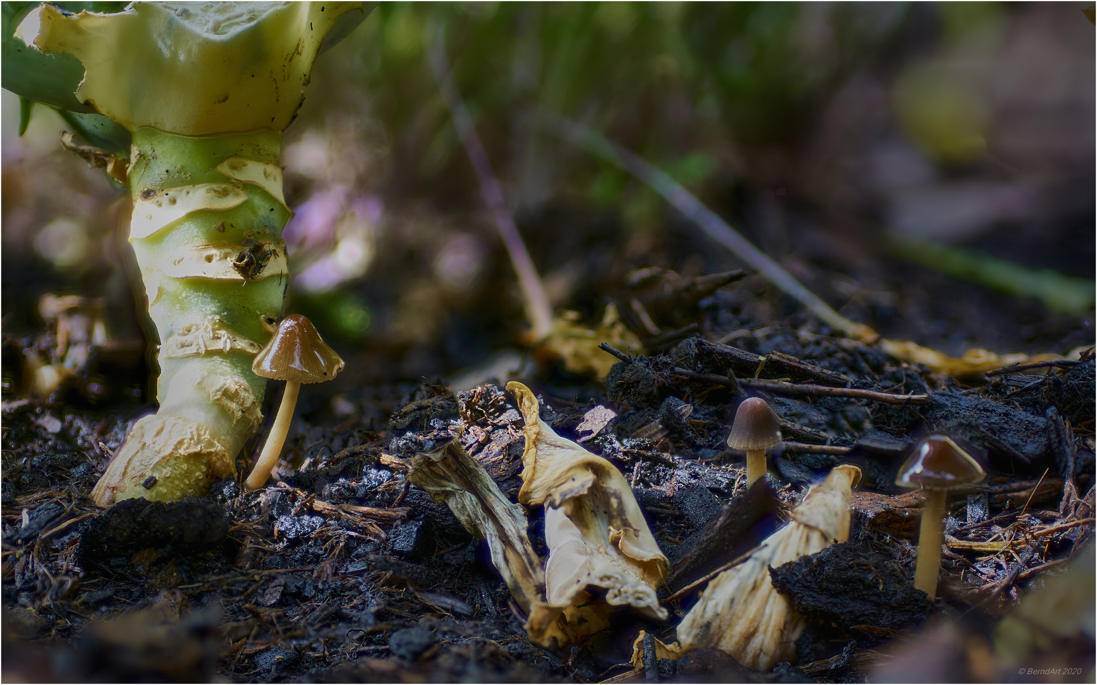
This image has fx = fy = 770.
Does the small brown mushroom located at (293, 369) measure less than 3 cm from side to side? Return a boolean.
true
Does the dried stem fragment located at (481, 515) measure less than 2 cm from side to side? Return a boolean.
true
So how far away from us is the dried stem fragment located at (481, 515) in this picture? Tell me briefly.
Close to 14.1 cm.
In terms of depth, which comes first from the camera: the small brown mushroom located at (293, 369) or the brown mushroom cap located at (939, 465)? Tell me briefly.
Pretty sure it's the brown mushroom cap.
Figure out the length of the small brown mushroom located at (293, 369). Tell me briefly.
3.9 cm, roughly.
